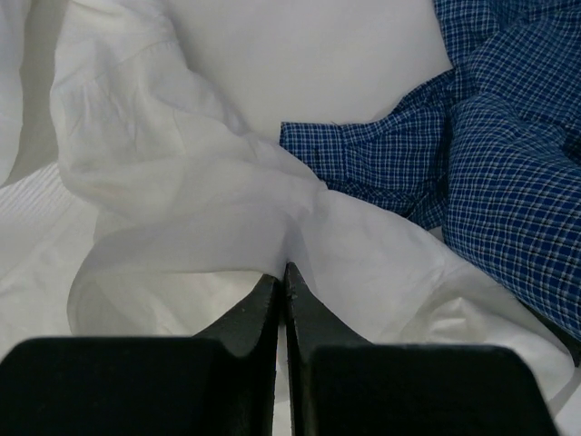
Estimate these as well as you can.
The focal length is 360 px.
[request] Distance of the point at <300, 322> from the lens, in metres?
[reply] The point at <300, 322> appears at a camera distance of 0.087 metres.
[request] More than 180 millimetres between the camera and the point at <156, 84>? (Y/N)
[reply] Y
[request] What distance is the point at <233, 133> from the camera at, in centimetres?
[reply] The distance from the camera to the point at <233, 133> is 27.2 centimetres.
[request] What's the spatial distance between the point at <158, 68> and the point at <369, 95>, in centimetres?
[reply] Straight-line distance, the point at <158, 68> to the point at <369, 95>: 18.3 centimetres.
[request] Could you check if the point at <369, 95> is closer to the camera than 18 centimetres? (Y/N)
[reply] N
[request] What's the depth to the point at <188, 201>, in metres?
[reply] Along the camera's viewing axis, the point at <188, 201> is 0.208 metres out.
